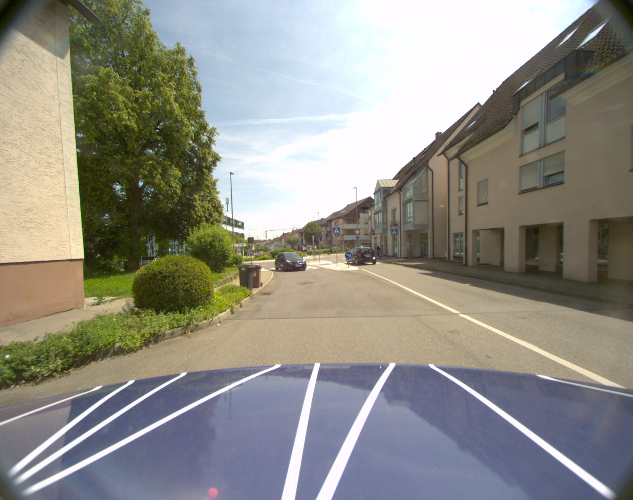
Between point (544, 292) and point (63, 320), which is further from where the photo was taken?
point (544, 292)

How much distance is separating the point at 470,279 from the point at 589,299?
12.3ft

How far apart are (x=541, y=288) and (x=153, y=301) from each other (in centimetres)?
1018

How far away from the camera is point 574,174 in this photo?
807 centimetres

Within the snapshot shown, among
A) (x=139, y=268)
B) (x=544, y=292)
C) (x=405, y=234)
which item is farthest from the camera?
(x=405, y=234)

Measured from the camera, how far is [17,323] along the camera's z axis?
4305 mm

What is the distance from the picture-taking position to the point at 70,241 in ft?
17.1

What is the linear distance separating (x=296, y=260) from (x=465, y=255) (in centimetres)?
1139

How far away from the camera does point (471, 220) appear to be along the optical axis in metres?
13.5

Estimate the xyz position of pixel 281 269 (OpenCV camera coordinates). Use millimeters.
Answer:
(-3261, 1537, 20008)

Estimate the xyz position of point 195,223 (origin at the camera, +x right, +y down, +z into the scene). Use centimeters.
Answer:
(-838, -198, 1525)

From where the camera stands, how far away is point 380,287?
8.62 meters

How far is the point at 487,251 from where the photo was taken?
47.9 ft

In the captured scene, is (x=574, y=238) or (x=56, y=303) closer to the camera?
(x=56, y=303)

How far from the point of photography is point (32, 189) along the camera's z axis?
4552mm

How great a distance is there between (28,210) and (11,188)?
46 cm

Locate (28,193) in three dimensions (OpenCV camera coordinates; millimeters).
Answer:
(-5857, -1190, 4499)

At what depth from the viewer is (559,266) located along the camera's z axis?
1028 centimetres

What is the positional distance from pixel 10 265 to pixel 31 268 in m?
0.30

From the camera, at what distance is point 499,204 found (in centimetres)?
1138

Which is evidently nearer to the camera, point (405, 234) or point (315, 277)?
point (315, 277)

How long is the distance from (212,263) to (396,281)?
9188 mm

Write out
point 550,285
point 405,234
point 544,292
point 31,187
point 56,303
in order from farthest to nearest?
point 405,234 → point 550,285 → point 544,292 → point 56,303 → point 31,187
